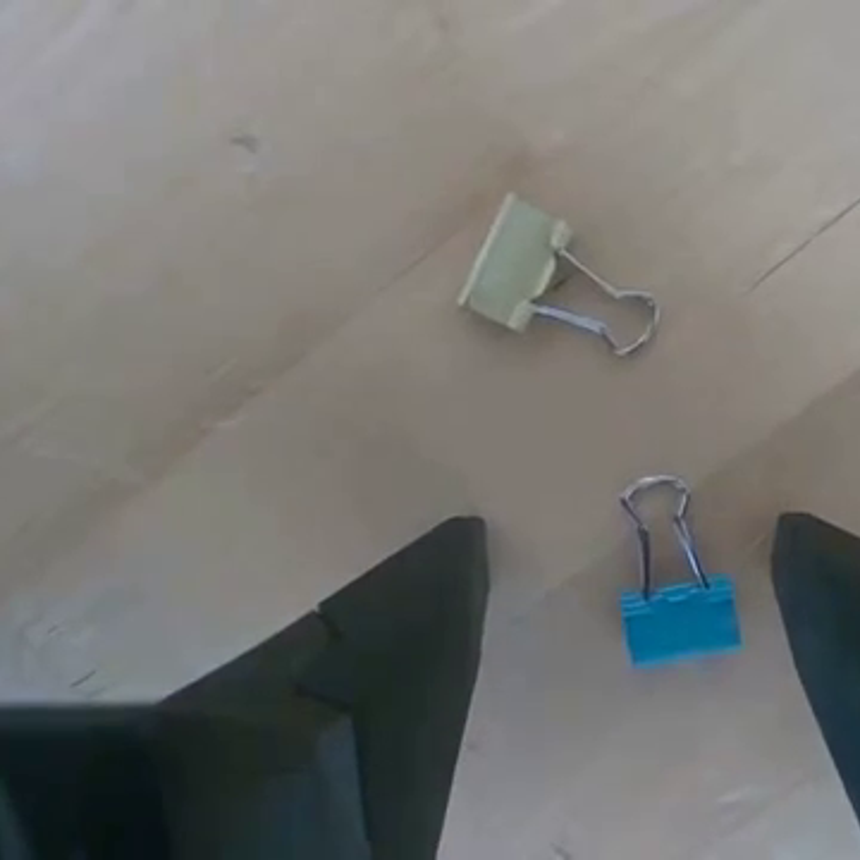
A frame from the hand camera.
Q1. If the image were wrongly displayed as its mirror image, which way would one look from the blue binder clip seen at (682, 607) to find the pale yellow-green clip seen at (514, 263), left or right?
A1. right

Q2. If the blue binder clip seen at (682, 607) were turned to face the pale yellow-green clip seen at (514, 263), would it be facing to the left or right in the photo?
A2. left

